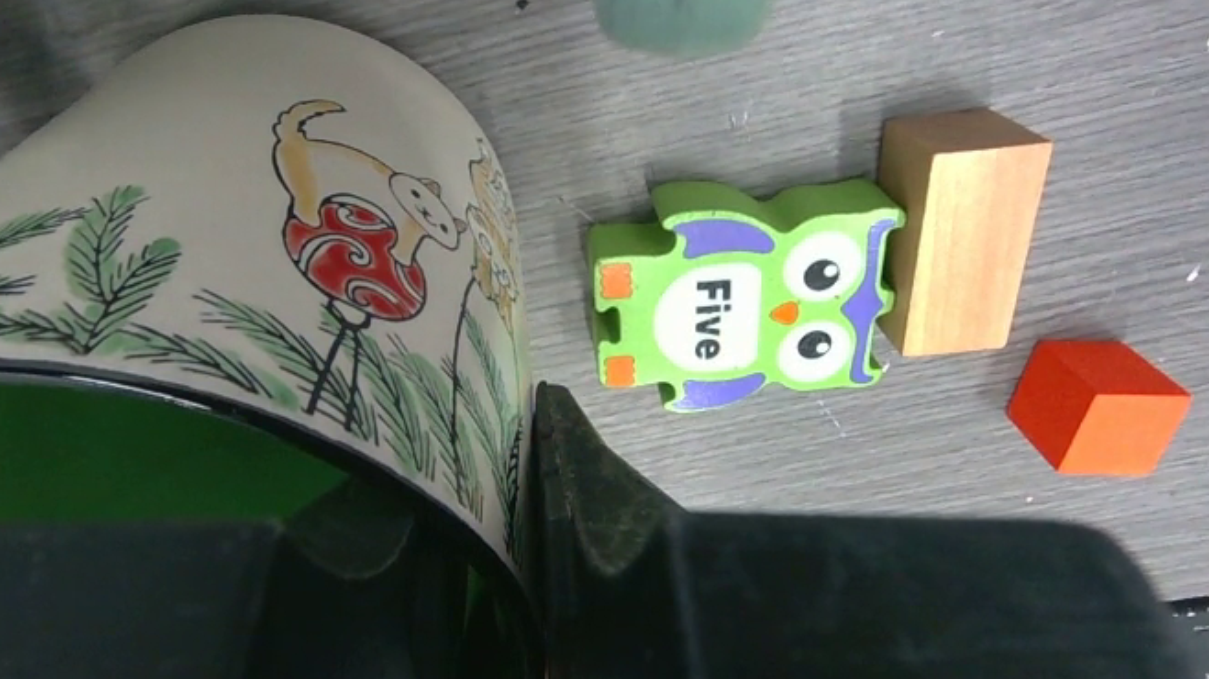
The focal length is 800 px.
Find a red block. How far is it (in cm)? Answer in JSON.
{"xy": [1098, 408], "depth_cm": 19.1}
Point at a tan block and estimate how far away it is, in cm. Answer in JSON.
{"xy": [962, 160], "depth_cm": 16.0}
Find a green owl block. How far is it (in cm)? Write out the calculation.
Location: (742, 298)
Endpoints: (595, 297), (893, 294)
Apparent span = √((893 - 595)² + (297 - 294)²) = 298 px
True span ≈ 6.9 cm
Distance from the camera = focal length · true span / apparent span = 800 · 6.9 / 298 = 18.5 cm
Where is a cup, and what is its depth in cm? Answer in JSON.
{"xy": [189, 325], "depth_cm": 7.8}
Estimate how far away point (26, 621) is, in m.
0.03
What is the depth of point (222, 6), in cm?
16.9
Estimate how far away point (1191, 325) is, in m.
0.21
